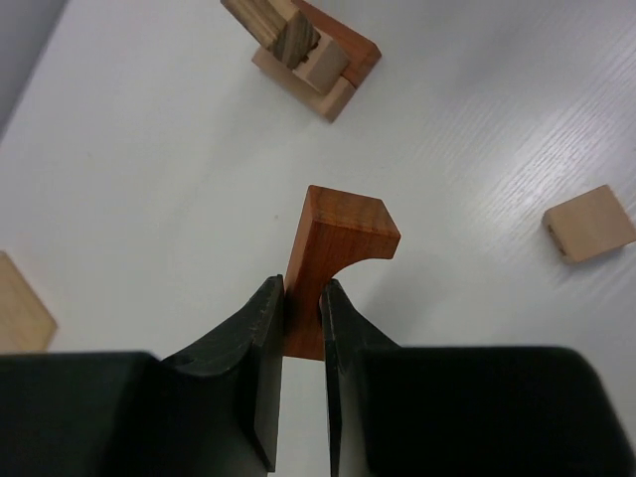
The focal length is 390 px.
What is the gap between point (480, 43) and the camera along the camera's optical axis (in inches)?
9.68

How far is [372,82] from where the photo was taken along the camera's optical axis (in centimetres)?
27.8

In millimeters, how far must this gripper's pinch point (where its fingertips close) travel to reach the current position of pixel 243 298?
174

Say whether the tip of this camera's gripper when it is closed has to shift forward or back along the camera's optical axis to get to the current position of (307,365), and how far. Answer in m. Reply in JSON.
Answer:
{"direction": "back", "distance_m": 0.110}

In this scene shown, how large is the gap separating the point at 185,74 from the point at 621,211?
1.172 ft

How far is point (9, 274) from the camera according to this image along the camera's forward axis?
1.515ft

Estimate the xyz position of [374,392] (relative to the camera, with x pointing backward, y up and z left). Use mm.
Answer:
(-32, -13, -4)

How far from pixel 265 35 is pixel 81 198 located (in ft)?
1.012

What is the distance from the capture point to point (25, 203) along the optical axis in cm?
47.6

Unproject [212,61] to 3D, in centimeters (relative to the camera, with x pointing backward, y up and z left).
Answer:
(-35.2, 16.2, 10.0)

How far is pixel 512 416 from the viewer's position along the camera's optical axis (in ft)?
0.099

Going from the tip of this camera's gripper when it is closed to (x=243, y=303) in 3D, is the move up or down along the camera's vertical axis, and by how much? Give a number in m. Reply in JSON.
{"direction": "down", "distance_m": 0.033}

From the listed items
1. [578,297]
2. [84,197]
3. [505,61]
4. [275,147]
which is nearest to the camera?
[578,297]

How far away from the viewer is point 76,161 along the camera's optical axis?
434mm

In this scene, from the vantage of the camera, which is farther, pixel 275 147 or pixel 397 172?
pixel 275 147

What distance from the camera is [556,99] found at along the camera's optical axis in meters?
0.223

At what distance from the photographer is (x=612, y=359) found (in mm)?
201

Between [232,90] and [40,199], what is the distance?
0.298 metres

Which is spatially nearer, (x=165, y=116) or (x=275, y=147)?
(x=275, y=147)

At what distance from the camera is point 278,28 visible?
22.7cm

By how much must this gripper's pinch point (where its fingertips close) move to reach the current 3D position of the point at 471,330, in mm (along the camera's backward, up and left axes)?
(-84, -36, -97)

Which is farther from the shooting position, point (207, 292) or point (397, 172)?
point (207, 292)

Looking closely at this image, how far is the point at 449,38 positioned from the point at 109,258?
36.3 cm

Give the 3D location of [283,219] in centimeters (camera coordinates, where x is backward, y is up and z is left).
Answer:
(-30.1, 1.5, 2.9)

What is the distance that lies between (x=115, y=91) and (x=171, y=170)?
132 mm

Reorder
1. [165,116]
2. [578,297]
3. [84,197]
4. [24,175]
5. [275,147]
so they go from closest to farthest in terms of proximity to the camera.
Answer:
[578,297]
[275,147]
[165,116]
[84,197]
[24,175]

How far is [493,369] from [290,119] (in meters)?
0.296
